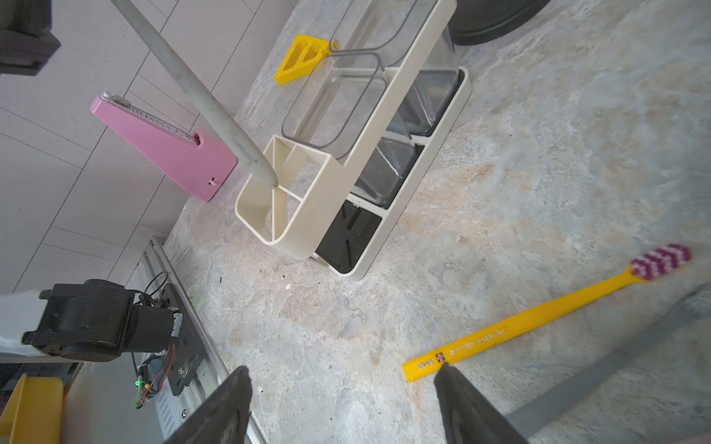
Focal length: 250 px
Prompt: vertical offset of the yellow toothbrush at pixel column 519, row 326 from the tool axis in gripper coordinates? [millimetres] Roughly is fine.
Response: It's 40 millimeters down in the gripper's frame.

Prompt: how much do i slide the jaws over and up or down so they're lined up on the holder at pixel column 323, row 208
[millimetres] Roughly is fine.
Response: Shift 17 millimeters left and 24 millimeters up.

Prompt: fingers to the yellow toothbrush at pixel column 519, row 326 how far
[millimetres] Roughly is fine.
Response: Looks like 141 millimeters.

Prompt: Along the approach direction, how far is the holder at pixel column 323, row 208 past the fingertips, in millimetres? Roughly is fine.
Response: Roughly 106 millimeters.

